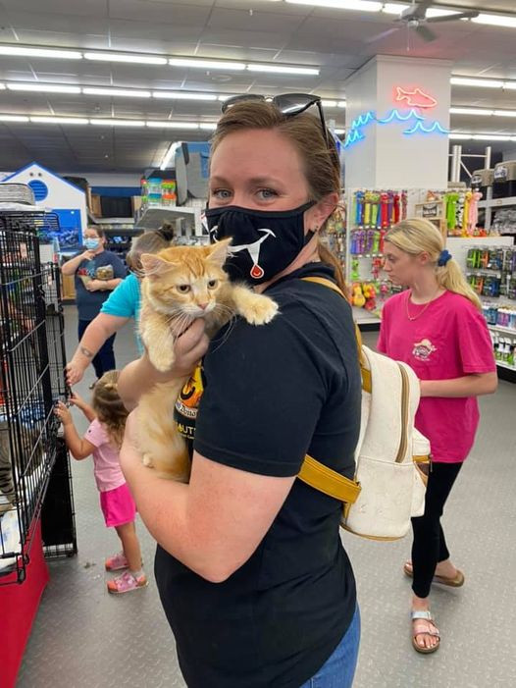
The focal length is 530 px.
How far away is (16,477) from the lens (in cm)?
161

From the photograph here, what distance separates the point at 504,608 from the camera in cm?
242

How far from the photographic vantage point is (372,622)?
2.32 meters

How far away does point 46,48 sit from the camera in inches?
323

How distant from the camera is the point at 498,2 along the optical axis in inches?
279

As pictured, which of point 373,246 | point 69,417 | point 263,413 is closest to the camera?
point 263,413

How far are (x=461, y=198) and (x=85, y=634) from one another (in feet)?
25.4

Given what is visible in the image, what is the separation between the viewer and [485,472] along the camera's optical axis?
382 cm

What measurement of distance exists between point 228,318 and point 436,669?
1.87 metres

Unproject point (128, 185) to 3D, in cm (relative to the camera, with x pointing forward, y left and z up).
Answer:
(2212, 547, 668)

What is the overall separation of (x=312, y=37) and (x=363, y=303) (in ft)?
13.5

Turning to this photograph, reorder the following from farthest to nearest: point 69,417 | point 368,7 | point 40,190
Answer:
point 40,190, point 368,7, point 69,417

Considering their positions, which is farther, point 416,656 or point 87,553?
point 87,553

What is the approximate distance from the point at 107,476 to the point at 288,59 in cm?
848

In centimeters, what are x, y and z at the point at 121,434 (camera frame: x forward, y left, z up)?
(248, 64, -43)

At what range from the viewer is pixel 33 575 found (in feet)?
7.44

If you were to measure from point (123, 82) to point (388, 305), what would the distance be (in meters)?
9.55

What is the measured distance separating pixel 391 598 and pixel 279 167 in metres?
2.25

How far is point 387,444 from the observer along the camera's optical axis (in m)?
1.17

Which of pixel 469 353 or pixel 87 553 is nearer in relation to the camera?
pixel 469 353

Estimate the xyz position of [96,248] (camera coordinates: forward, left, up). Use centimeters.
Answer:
(571, 175, 103)

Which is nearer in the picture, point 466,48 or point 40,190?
point 466,48

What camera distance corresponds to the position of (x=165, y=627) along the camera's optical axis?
229cm
